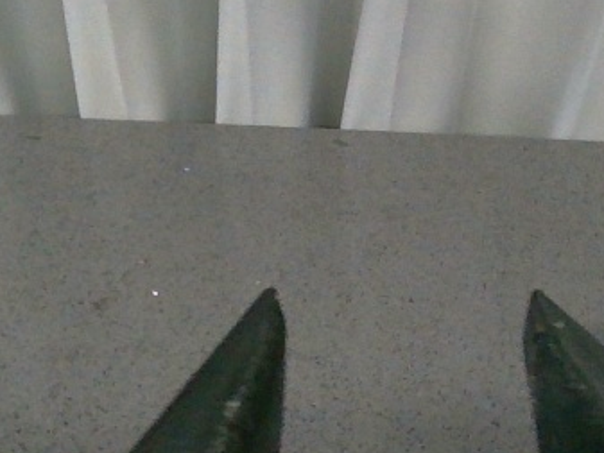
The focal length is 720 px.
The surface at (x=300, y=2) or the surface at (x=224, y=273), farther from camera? My answer is the surface at (x=300, y=2).
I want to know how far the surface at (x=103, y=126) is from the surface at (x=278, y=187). Best guess: 19.5 cm.
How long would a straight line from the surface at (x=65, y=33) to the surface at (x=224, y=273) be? ~30.2 cm
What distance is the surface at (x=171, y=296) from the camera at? Roughly 48.7 cm from the viewpoint.
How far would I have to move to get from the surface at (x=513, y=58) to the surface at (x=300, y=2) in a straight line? Roughly 19.9 cm in a straight line.
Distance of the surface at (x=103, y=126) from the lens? It's about 67.3 cm away.
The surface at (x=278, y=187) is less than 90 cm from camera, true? Yes.
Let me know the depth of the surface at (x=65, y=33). 64.9 cm, roughly.
